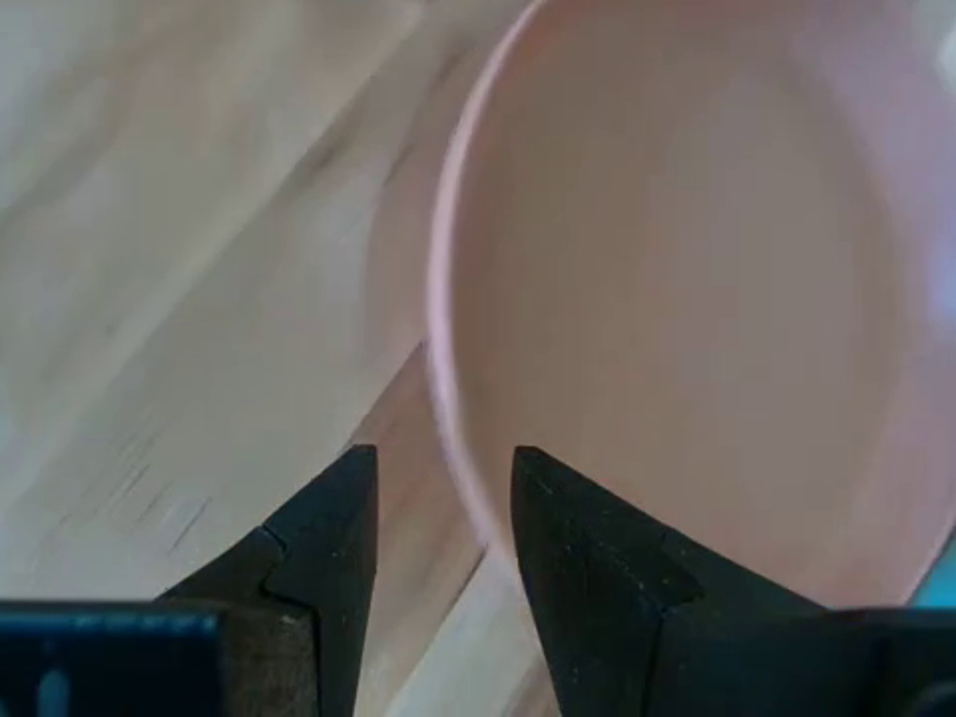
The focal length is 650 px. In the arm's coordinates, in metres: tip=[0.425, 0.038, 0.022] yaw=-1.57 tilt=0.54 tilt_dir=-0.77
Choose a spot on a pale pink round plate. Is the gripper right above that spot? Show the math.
Pale pink round plate: pixel (712, 289)
Where the gripper would land: (385, 457)
Gap right in the picture ≈ 0.093 m
Gap up in the picture ≈ 0.041 m
Picture right, in the arm's axes = (cos(yaw), sin(yaw)) = (cos(-1.57), sin(-1.57)) = (0.001, -1.000)
Picture up, in the arm's axes = (-sin(yaw), cos(yaw)) = (1.000, 0.001)
Move = gap right × picture right + gap up × picture up = 0.093 × (0.001, -1.000) + 0.041 × (1.000, 0.001) = (0.041, -0.093) m
New position = tip + move = (0.425, 0.038) + (0.041, -0.093) = (0.466, -0.055) m
Distance to move = √(0.041² + (-0.093)²) = 0.102 m
Lined up (within 0.02 m)? 0.102 ≥ 0.02, so no
